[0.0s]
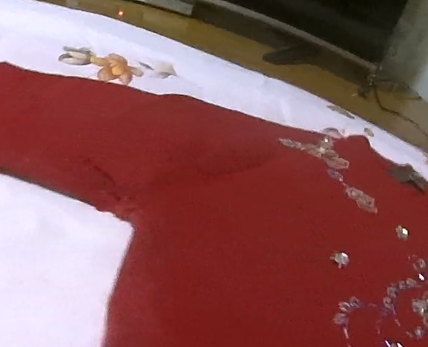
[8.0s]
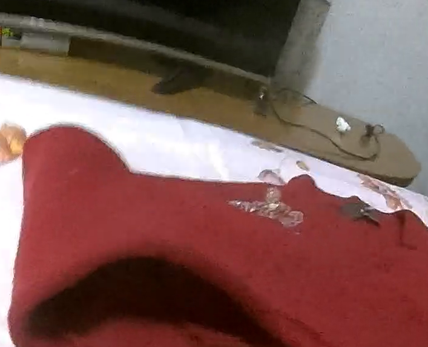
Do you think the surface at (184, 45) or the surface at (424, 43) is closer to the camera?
The surface at (184, 45), I think.
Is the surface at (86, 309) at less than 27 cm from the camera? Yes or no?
yes
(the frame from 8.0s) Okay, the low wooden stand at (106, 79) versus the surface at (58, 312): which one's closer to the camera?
The surface at (58, 312) is in front.
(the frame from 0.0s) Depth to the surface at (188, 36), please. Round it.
Depth: 84 cm.
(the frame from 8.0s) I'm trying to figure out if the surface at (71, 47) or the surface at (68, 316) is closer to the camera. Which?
Going with the surface at (68, 316).
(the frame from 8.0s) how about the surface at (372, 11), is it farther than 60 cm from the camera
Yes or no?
yes
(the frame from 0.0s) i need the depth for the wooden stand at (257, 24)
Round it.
Estimated at 94 cm.
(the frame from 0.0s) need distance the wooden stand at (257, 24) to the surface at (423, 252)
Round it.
Straight line: 72 cm.
